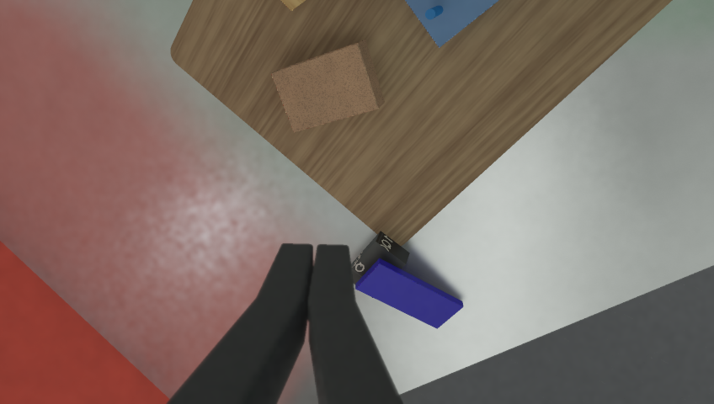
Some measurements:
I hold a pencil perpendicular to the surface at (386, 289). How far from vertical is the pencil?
16 deg
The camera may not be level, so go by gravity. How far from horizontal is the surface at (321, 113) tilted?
0 deg
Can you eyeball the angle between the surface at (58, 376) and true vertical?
0 deg
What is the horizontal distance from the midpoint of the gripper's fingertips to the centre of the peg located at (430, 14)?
2.0 inches
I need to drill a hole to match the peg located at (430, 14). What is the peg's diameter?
0.3 inches
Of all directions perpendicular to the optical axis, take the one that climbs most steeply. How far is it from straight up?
59 deg
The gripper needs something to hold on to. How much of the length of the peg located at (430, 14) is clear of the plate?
2.0 inches
